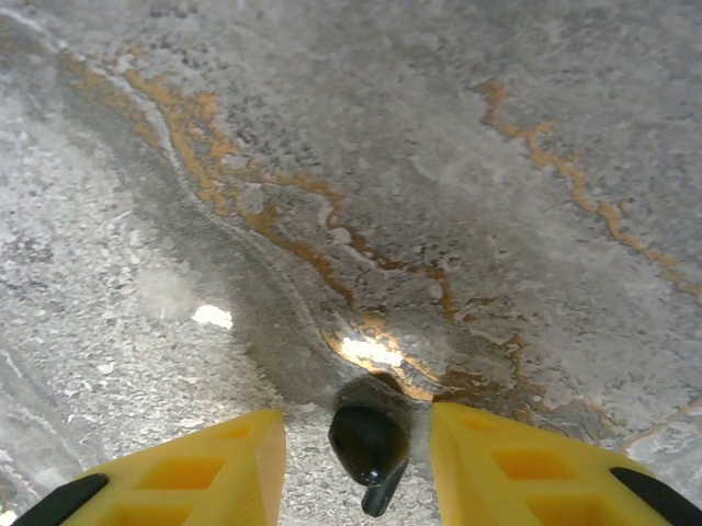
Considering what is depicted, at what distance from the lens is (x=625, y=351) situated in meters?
0.082

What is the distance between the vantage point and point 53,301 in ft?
0.296

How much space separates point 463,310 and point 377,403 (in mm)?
29

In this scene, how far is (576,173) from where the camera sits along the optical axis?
0.069 m

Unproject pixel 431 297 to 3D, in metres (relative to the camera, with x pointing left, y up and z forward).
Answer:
(-0.015, -0.006, 0.081)

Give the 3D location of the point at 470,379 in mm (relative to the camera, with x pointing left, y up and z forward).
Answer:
(-24, -24, 88)

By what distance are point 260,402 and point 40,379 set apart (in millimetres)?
53

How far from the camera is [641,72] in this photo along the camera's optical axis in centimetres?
6.2

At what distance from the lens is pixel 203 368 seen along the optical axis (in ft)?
0.308

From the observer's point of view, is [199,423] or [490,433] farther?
[199,423]

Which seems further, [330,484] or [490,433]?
[330,484]

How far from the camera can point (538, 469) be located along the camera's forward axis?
71mm

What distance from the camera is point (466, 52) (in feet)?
0.208

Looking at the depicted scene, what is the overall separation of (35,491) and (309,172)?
0.122m

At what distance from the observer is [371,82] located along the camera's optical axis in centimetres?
6.6

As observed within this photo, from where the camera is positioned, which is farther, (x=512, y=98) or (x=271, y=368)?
(x=271, y=368)

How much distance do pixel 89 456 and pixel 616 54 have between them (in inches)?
5.59
